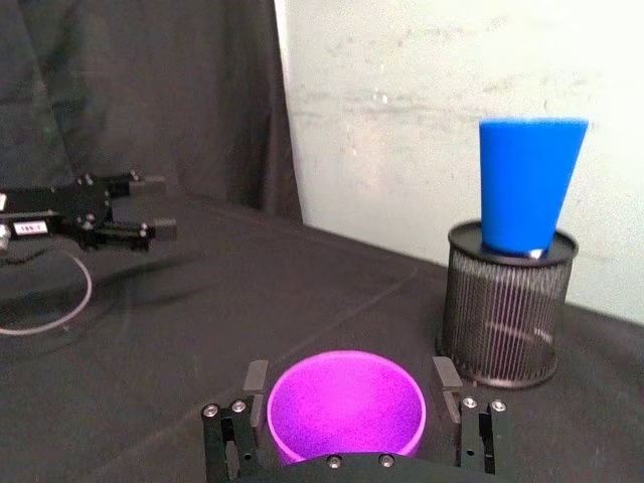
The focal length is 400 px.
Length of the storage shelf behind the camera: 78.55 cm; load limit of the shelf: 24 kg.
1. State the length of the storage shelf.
78.55 cm
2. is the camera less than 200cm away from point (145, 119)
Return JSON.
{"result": true}
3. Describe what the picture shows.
A robot gripper is positioned around a purple cup on a dark cloth surface, with a blue cup on top of a dark cylindrical container to the right and another black gripper to the left.
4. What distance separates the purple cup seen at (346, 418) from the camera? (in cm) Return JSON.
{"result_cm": 17.3}
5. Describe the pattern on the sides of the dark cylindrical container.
Thin vertical lines
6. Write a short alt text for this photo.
A gripper reaches around a purple cup near a blue cup perched on a dark ribbed container.
